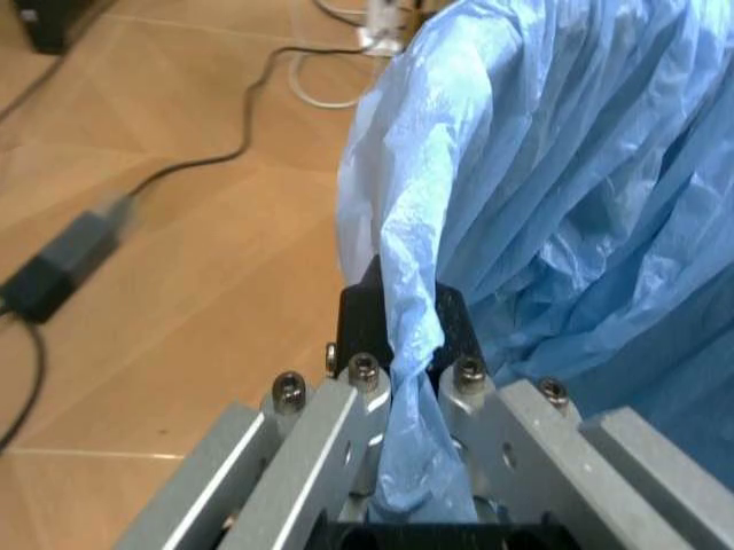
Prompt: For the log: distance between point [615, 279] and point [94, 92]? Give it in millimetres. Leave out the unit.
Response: 874

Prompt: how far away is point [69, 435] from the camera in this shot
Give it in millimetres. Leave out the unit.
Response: 397

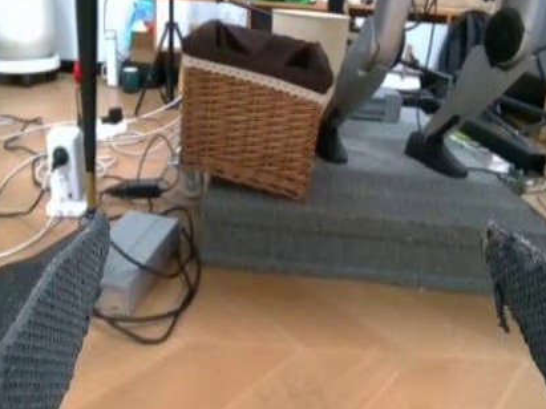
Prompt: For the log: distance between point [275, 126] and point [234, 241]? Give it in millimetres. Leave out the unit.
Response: 200

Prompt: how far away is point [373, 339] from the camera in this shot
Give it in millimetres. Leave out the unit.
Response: 782

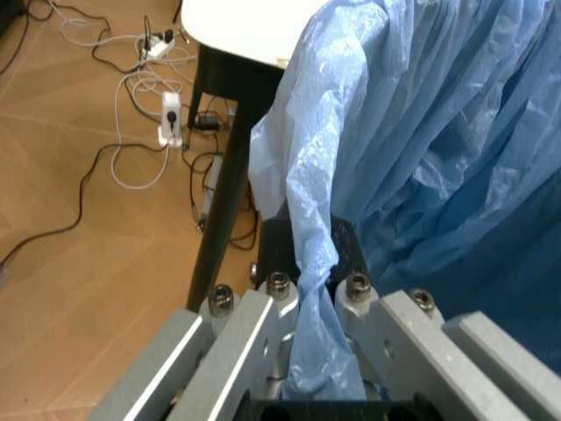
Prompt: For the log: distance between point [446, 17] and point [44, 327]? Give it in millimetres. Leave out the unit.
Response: 974

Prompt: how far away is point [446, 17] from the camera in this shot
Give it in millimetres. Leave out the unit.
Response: 134

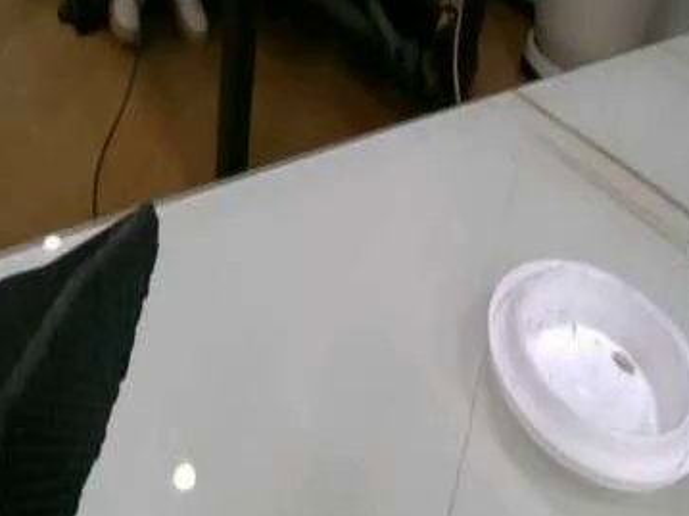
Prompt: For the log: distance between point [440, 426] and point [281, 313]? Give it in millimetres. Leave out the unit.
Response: 72

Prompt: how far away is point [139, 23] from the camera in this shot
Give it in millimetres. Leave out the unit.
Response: 1844

